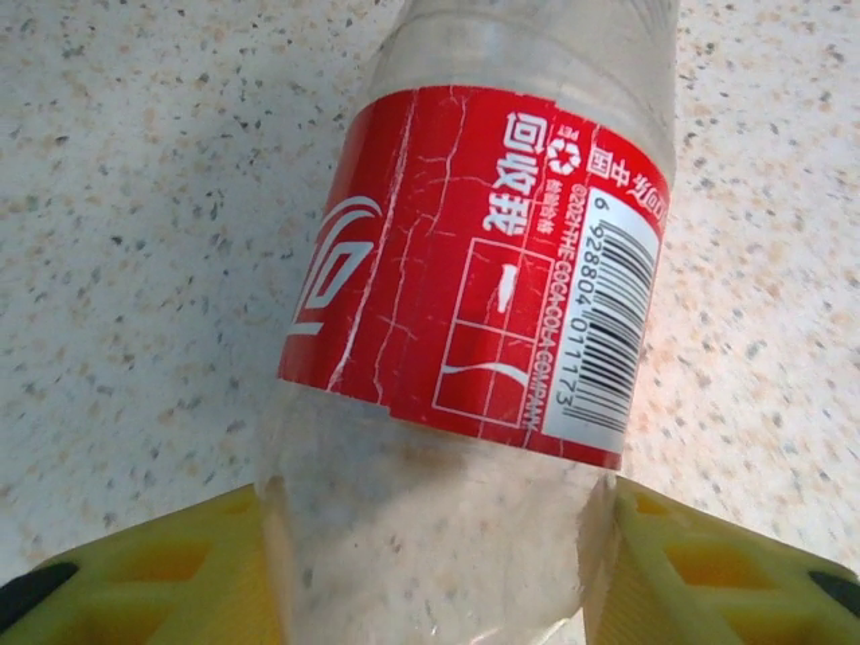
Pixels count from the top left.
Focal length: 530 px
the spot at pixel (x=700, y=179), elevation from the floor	0.0 cm
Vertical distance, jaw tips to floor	3.7 cm
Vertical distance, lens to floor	13.4 cm
